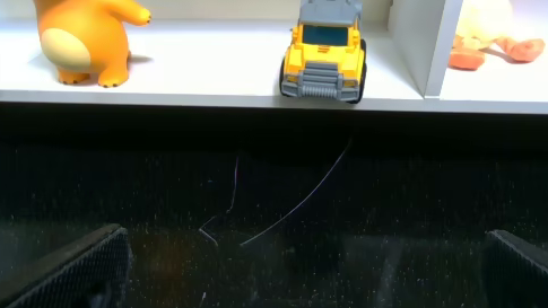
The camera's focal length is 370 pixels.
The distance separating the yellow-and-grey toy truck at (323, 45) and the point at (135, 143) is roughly 25.1 cm.
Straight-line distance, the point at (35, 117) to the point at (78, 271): 45.4 cm.
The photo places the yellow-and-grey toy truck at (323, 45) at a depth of 25.2 cm.
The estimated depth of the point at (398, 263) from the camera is 27.4 cm.
